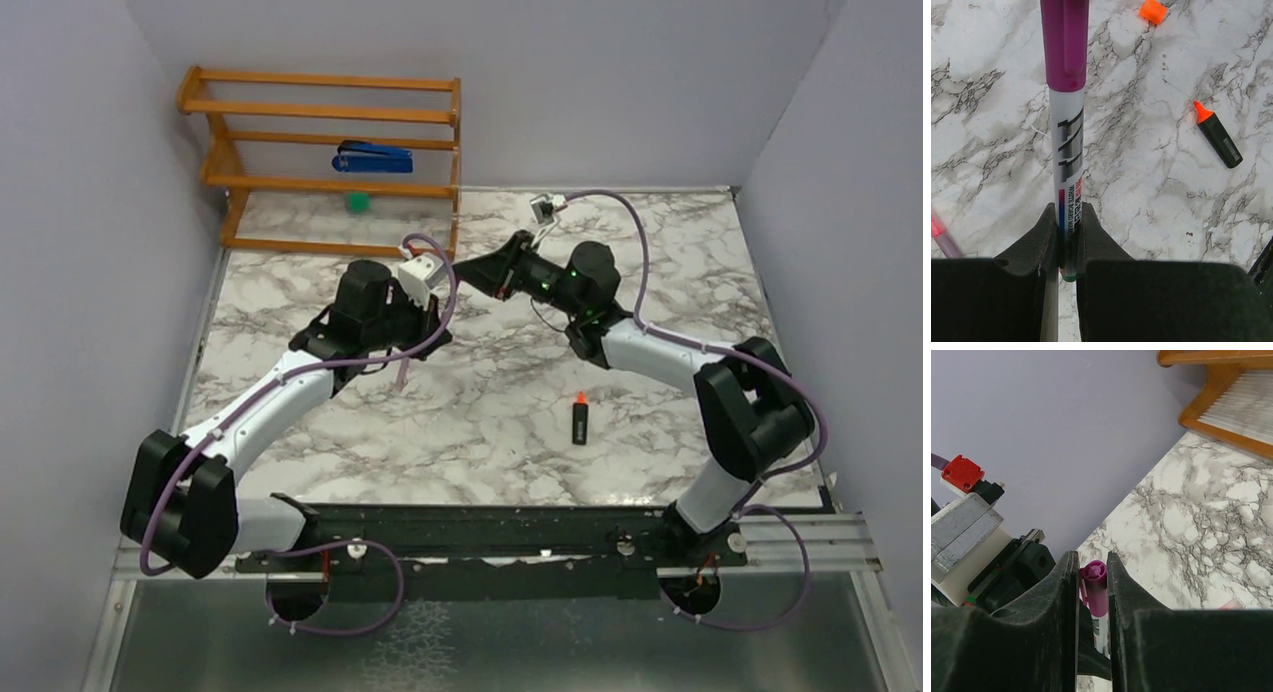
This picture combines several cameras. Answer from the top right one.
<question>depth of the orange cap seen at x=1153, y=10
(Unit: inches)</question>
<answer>Around 14.3 in.</answer>
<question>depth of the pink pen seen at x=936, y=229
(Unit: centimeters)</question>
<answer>24.7 cm.</answer>
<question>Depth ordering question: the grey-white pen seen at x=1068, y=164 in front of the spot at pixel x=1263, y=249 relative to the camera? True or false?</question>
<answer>True</answer>
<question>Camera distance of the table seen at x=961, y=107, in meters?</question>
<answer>About 0.281 m.</answer>
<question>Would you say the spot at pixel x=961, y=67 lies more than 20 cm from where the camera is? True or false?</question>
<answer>True</answer>
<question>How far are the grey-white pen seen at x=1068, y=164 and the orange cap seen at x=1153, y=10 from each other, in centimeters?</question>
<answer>34.7 cm or so.</answer>
